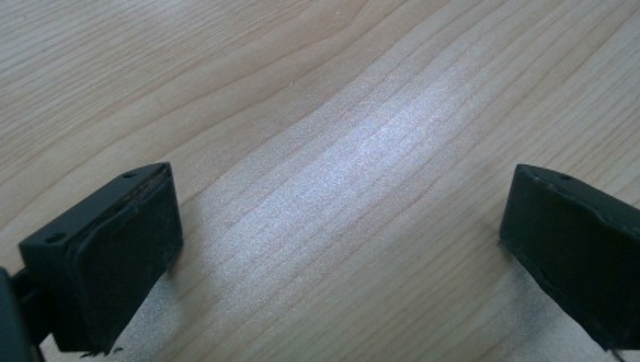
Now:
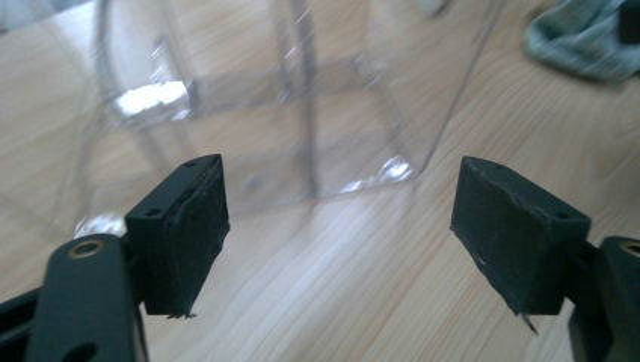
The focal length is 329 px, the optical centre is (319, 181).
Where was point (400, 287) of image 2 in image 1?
[608, 22]
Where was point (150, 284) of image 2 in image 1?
on the gripper
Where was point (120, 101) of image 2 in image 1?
out of view
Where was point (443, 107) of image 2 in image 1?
out of view
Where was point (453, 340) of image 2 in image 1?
out of view
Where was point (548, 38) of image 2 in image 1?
out of view
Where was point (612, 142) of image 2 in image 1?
out of view
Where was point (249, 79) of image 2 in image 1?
out of view
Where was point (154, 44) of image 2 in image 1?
out of view
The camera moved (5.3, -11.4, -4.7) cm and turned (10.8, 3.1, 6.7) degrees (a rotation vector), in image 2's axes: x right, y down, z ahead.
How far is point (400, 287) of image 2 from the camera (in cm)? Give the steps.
In image 1: (608, 22)
Lens distortion: small
With the camera's turn undone = (608, 22) rotated by (-10.8, -3.1, -6.7) degrees = (544, 70)
Shift in y = 70 - 287 = -217 px
Pixels from centre = 70 - 181 = -111 px
Depth = (focal length · move down - pixels from centre · move ahead) / shift = (329 · (-11.4) - (-111) · (-4.7)) / (-217) = (-3750.6 - 521.7) / (-217) = -4272.3 / (-217) = 19.7 cm
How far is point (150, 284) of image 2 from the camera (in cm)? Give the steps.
In image 1: it moves with the camera, so can't triangulate
Depth by eye ≈ 7.4 cm
